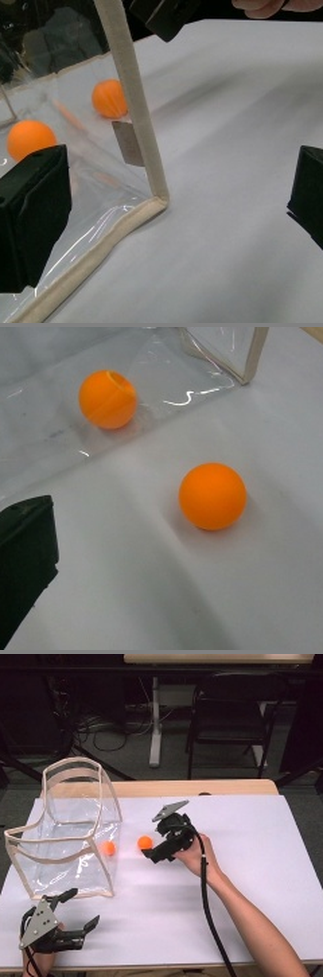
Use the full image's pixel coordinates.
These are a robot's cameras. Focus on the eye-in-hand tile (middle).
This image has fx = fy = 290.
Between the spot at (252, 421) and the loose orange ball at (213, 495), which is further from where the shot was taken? The spot at (252, 421).
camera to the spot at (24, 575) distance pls 7.0 cm.
